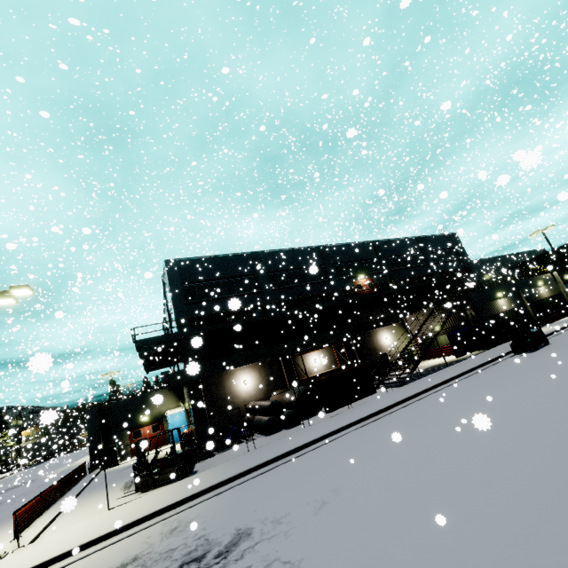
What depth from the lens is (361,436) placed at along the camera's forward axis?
12.0m

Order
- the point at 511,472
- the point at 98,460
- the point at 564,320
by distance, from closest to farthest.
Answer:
the point at 511,472
the point at 98,460
the point at 564,320

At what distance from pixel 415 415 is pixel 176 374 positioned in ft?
54.7

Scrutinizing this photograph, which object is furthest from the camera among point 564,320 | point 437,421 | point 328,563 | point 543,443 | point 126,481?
point 564,320

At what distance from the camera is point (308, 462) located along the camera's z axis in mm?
10727

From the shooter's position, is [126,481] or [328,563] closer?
[328,563]

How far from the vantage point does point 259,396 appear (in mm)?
23562

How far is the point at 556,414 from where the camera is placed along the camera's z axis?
329 inches

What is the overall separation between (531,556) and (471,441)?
15.5 ft

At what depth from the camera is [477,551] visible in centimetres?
445

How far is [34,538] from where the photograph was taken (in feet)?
36.0

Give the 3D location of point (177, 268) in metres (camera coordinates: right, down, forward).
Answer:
(-9.28, -1.36, 24.84)

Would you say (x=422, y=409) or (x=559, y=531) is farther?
(x=422, y=409)

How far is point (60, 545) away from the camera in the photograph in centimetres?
931

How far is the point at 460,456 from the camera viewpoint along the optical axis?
25.0ft

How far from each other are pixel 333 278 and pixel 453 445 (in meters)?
23.1

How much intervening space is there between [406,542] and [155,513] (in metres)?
8.73

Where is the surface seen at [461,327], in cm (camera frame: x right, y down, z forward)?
(1688, 410, 2708)

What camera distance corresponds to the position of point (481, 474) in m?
6.51

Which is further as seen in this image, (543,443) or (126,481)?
(126,481)

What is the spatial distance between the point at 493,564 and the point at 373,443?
6.83m

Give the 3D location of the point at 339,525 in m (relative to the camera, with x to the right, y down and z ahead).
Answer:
(1.21, 5.28, 6.20)

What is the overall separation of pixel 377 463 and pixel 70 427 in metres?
88.6
